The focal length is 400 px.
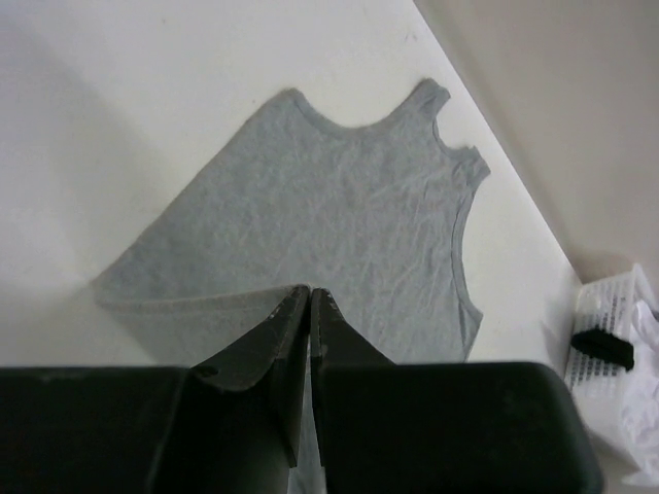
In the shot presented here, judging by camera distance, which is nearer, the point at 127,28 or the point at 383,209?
the point at 127,28

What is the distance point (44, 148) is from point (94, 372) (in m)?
0.309

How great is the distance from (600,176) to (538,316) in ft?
0.862

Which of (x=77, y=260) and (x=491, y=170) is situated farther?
(x=491, y=170)

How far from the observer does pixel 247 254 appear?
0.366m

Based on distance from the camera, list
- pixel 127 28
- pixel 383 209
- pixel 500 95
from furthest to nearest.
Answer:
pixel 500 95 → pixel 383 209 → pixel 127 28

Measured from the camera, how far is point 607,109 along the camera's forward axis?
1.932 feet

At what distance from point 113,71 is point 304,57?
7.87 inches

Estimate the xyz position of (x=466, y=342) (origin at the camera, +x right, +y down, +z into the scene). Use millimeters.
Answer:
(206, 127, 567)

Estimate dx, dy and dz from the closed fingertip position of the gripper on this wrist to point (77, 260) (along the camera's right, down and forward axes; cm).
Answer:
(-16.8, -1.1, 13.3)

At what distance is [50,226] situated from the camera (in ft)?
0.899

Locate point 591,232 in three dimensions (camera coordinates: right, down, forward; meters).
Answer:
(0.528, -0.040, 0.778)

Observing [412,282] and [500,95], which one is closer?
[412,282]

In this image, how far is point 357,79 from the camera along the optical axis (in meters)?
0.479

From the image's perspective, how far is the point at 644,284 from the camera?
0.809 m

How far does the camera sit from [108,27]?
0.309 m

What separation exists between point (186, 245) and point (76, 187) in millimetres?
89

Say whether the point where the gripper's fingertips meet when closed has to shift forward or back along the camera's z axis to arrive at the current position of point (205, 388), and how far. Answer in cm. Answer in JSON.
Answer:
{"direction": "back", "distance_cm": 11.4}

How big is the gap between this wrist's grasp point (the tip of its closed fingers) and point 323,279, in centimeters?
26.8

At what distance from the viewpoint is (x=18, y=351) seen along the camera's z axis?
0.843 feet

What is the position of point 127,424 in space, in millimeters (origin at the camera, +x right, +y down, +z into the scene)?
(-15, 13, 31)

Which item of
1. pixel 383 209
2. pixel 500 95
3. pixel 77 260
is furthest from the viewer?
pixel 500 95

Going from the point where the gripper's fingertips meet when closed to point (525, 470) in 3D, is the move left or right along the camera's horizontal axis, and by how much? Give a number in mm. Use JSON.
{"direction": "right", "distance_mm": 19}

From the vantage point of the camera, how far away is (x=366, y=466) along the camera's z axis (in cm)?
2.9

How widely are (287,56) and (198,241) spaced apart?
221 millimetres

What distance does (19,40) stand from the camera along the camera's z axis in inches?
10.75

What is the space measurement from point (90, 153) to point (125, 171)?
26mm
